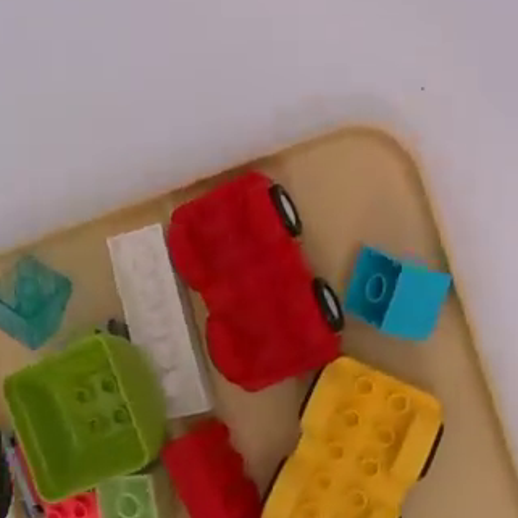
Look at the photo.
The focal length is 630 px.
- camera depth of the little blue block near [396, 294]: 271 millimeters
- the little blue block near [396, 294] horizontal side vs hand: right
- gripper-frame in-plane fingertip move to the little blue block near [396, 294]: right: 46 millimeters, down: 72 millimeters
